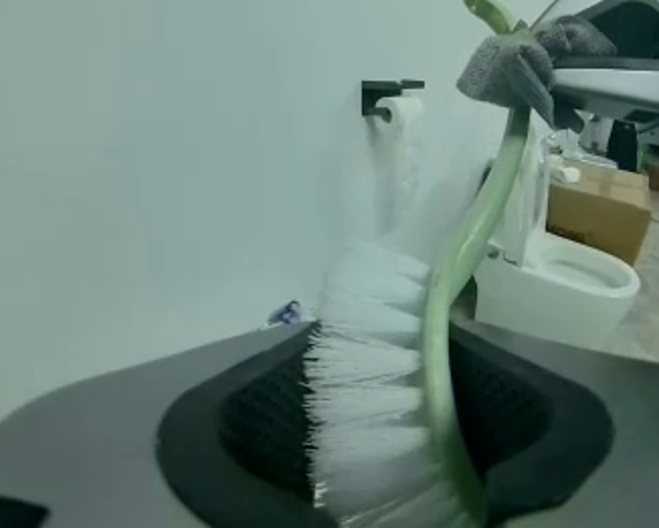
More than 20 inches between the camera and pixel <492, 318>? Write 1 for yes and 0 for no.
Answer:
1
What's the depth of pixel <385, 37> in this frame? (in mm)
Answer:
Roughly 657 millimetres
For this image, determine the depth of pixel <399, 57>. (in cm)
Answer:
Roughly 71.6 centimetres
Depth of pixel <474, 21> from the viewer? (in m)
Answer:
Roughly 0.831 metres
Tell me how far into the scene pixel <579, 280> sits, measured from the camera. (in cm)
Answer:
Roughly 99.4 centimetres
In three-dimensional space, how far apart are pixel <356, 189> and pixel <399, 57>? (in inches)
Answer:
Roughly 16.1 inches
